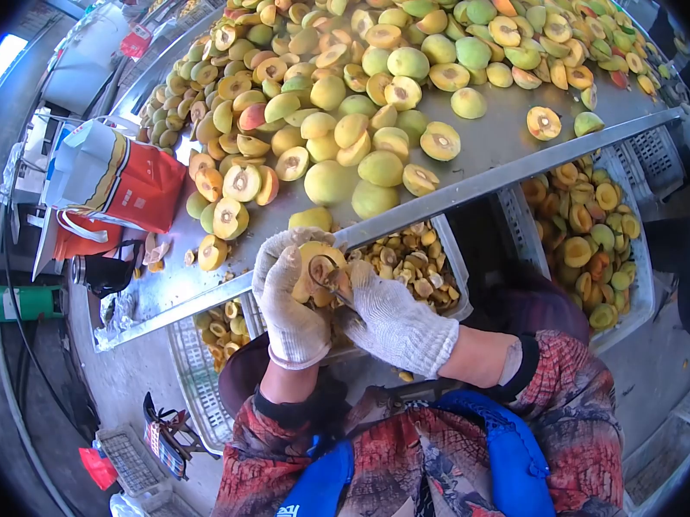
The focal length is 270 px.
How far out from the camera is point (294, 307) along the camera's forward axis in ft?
0.735

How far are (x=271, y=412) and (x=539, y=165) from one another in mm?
448

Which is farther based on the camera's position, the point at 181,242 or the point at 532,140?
the point at 181,242

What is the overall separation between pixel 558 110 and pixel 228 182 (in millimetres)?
596

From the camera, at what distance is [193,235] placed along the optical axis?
18.96 inches

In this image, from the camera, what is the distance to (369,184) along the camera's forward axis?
341mm

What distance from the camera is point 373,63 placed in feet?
1.149

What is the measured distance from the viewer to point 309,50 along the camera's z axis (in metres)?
0.398

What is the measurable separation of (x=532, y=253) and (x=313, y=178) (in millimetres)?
445

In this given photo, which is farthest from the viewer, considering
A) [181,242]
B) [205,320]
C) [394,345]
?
[205,320]

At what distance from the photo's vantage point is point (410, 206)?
30.9 cm

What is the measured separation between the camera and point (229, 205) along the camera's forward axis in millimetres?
402

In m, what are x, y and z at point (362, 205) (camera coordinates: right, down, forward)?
(0.024, -0.071, 0.350)

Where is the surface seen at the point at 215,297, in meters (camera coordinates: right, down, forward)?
(-0.205, 0.063, 0.381)

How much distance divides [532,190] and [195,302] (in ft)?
2.295

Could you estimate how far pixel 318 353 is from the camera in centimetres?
23.8

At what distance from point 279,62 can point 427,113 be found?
30.5 centimetres

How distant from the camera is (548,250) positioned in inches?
17.79

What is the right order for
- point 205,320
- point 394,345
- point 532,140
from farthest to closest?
point 205,320
point 532,140
point 394,345

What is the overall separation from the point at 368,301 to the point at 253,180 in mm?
273

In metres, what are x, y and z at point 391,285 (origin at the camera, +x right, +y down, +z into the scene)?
(0.044, 0.025, 0.247)

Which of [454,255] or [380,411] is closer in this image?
[380,411]

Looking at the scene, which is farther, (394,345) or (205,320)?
(205,320)
